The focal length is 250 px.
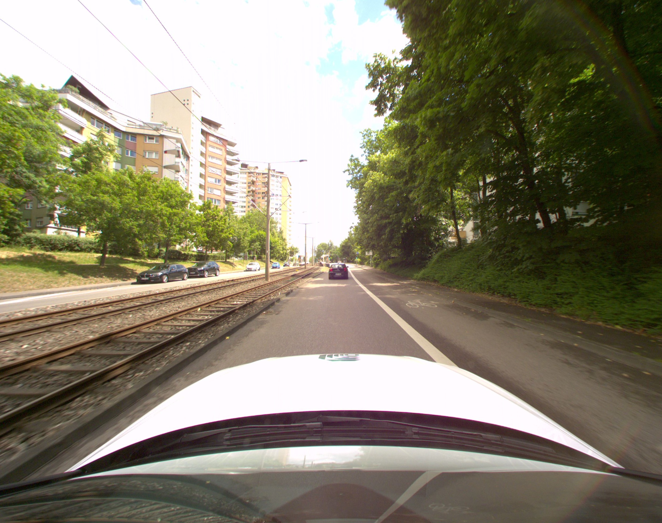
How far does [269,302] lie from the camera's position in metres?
8.89

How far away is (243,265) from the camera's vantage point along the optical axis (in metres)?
51.0

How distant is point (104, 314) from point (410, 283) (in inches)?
548

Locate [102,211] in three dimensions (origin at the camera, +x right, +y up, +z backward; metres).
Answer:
(-18.02, 3.67, -19.17)

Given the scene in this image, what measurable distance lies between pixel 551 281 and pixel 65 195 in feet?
96.9

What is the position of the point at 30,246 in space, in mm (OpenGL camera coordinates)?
(-25643, 1136, -20805)

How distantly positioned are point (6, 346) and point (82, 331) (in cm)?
109

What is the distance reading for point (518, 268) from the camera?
8610 mm

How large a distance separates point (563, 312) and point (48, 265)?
90.3 feet

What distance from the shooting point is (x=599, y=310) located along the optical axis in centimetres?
568

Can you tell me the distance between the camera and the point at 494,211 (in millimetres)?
8963

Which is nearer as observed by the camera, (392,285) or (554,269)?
(554,269)

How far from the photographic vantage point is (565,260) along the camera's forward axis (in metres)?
6.98

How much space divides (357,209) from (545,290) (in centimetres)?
3096

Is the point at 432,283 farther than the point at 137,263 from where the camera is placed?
No

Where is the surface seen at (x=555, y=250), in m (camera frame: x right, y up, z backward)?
(6.81, 0.30, -7.67)

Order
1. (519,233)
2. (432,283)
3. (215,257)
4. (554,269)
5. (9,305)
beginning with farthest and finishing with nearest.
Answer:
1. (215,257)
2. (432,283)
3. (9,305)
4. (519,233)
5. (554,269)

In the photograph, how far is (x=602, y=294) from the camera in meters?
5.98

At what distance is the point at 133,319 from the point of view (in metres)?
6.99

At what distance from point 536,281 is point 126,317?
1255 centimetres

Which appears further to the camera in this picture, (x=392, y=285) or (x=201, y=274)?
(x=201, y=274)

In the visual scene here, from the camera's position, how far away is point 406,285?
49.1ft

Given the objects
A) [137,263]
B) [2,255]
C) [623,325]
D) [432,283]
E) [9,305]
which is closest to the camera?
[623,325]
